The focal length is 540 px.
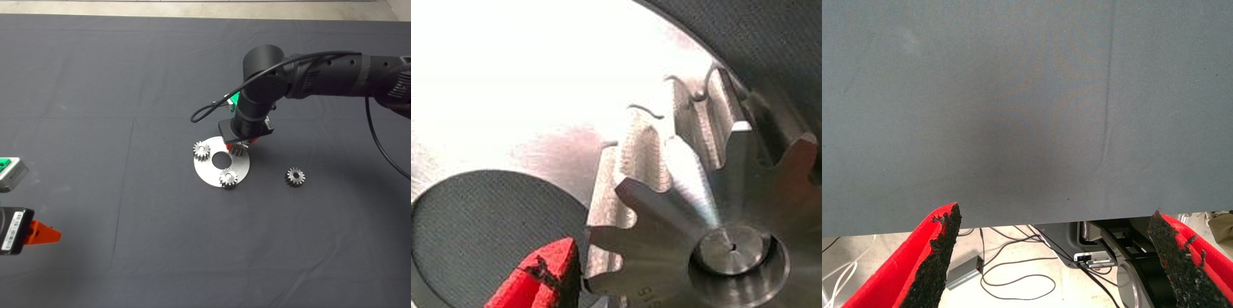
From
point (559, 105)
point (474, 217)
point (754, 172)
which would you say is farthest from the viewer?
point (474, 217)

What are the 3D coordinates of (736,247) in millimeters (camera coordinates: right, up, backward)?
(20, -16, -89)

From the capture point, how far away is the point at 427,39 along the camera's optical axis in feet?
0.357

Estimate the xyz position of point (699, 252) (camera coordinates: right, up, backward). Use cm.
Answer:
(1.4, -1.7, -9.1)

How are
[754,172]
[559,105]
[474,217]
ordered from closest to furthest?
[754,172] < [559,105] < [474,217]

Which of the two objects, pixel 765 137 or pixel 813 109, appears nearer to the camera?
pixel 765 137

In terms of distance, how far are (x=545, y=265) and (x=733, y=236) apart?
0.100 feet

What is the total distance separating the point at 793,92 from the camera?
114 mm

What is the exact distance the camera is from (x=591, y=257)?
8.8 centimetres

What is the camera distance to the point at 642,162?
8.7 cm

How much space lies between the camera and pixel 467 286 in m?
0.142

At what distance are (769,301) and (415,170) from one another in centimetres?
7.9

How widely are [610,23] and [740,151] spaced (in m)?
0.041

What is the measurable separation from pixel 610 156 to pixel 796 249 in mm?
39

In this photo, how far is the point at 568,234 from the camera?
0.133 metres

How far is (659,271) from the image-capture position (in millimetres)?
87

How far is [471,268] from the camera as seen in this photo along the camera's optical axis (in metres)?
0.140

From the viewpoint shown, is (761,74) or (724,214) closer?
(724,214)

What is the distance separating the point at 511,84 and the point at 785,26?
0.058 meters

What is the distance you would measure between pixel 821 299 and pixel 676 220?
0.029 meters

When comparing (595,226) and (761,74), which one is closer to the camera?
(595,226)

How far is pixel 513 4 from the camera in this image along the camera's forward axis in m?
0.105

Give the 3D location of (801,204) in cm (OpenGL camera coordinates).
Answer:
(2.9, -0.8, -8.0)
